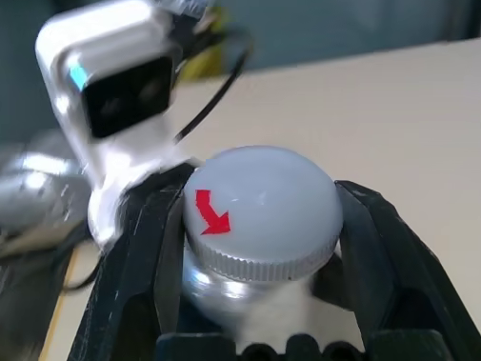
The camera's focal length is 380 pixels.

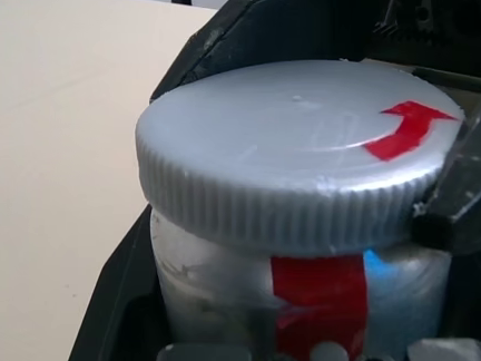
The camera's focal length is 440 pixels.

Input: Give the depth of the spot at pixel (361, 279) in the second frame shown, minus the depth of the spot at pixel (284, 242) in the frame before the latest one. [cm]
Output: -3.9
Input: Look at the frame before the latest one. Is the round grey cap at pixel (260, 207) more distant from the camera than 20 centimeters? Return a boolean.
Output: false
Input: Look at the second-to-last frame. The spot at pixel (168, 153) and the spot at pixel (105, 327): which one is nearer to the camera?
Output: spot at pixel (105, 327)
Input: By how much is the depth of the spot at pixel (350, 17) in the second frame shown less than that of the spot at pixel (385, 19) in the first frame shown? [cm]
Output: 118.6
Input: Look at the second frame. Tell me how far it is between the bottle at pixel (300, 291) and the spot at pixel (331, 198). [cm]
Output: 1.6
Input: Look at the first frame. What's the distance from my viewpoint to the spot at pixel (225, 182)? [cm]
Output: 12.0
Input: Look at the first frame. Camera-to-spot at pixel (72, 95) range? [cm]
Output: 14.8
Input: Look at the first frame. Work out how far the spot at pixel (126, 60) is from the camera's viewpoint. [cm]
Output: 14.0
